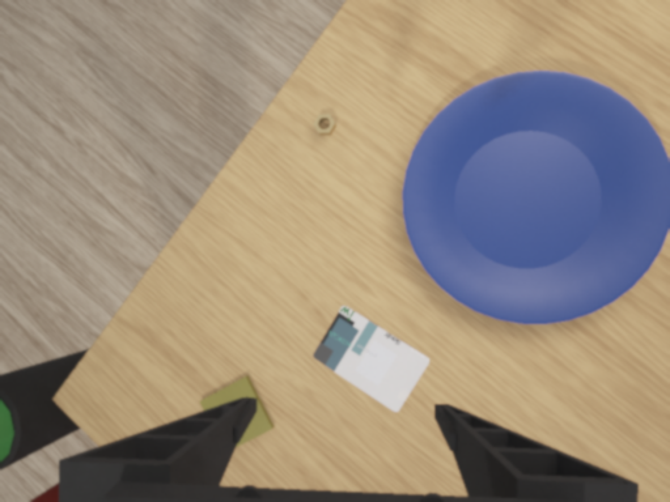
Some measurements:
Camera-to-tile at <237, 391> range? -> 37.8 centimeters.
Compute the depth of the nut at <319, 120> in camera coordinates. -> 36.5 centimeters.
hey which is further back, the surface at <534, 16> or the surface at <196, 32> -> The surface at <196, 32>.
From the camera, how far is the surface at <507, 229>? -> 33.8 centimeters.
